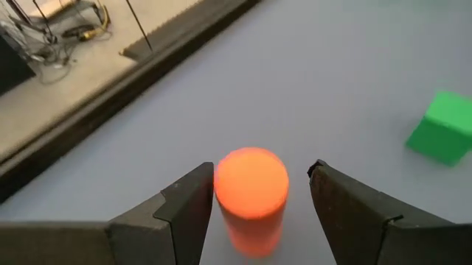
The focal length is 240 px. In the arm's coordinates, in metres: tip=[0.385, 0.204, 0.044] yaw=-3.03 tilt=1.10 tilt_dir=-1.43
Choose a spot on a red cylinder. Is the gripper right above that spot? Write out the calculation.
Red cylinder: at (251, 188)
Going straight down, the gripper lands at: (260, 176)
Gap right in the image ≈ -0.004 m
Gap up in the image ≈ -0.011 m
Image right, in the arm's axes = (cos(yaw), sin(yaw)) = (cos(-3.03), sin(-3.03)) = (-0.994, -0.111)
Image up, in the arm's axes = (-sin(yaw), cos(yaw)) = (0.111, -0.994)
Move = gap right · image right + gap up · image up = -0.004 · (-0.994, -0.111) + (-0.011) · (0.111, -0.994) = (0.003, 0.011) m
Target = tip + move = (0.385, 0.204) + (0.003, 0.011) = (0.388, 0.215) m
Distance to move = √(0.003² + 0.011²) = 0.011 m
Lined up (within 0.02 m)? 0.011 < 0.02, so yes
